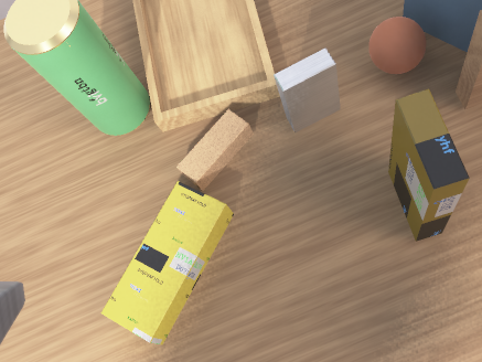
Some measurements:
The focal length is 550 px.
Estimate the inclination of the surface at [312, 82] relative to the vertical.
1 deg

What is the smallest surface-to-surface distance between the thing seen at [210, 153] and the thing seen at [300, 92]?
1.2 inches

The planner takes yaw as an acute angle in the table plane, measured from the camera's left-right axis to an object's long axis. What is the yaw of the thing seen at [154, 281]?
61 deg

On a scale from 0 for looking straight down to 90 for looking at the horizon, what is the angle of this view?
23 deg

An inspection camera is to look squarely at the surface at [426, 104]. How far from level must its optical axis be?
90 deg

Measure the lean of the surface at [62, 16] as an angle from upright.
89 deg

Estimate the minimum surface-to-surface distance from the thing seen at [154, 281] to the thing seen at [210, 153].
0.2 inches

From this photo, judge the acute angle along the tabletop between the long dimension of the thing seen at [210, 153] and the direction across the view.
48 deg

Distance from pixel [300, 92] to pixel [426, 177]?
5.0 inches

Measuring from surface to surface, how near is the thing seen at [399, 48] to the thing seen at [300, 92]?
1.5 inches

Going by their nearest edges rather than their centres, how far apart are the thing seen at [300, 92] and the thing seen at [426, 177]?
2.5 inches

